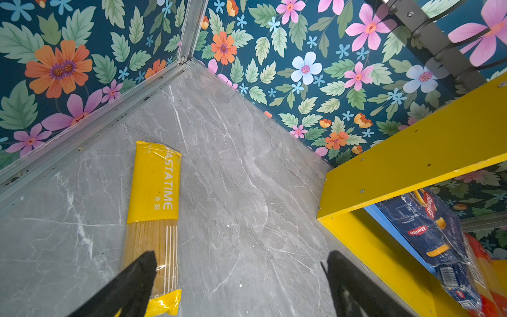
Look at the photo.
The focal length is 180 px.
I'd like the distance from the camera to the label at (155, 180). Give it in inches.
12.7 inches or so.
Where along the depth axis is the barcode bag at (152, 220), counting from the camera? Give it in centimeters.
29.0 centimeters or so.
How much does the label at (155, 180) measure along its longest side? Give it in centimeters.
Around 14.1 centimeters, longest side.
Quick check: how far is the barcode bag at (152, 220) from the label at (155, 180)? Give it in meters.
That's roughly 0.068 meters.
